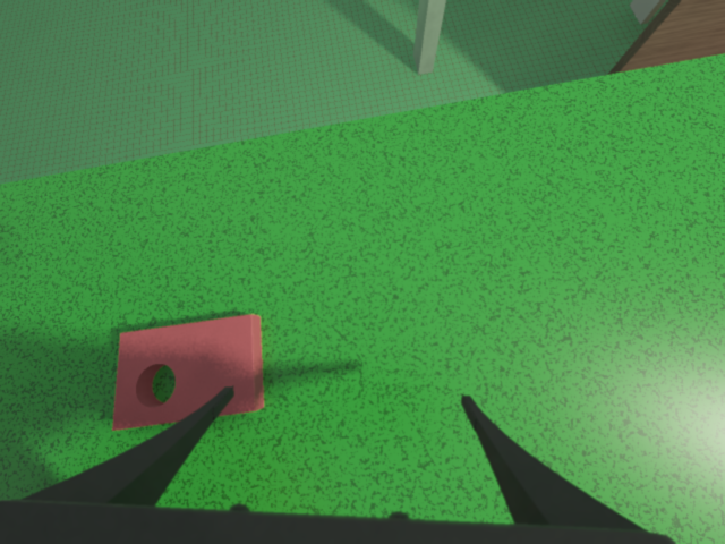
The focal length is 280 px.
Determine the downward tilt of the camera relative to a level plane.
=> 75°
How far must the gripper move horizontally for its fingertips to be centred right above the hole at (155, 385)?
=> 0.11 metres
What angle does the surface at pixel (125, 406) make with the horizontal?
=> 0°
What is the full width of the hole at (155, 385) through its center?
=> 0.02 metres
